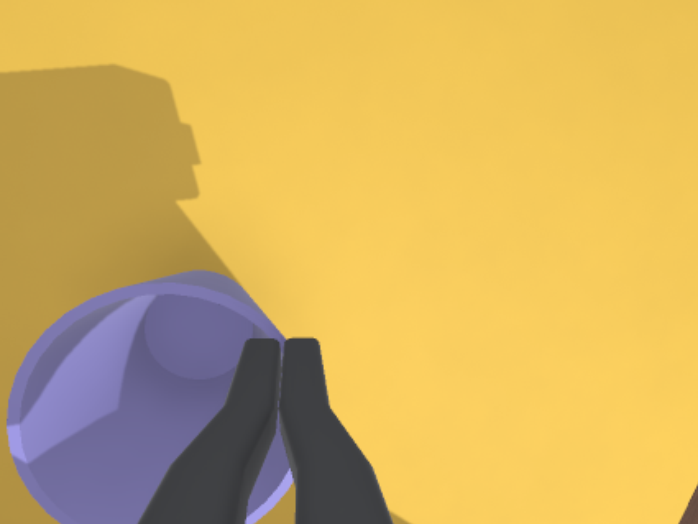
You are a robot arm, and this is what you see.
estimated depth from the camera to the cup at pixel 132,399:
16.1 centimeters.
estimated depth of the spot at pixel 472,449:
24.6 centimeters.
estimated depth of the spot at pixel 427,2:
20.5 centimeters.
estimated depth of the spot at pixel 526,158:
22.8 centimeters.
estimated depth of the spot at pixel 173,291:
10.7 centimeters.
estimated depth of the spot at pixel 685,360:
27.2 centimeters.
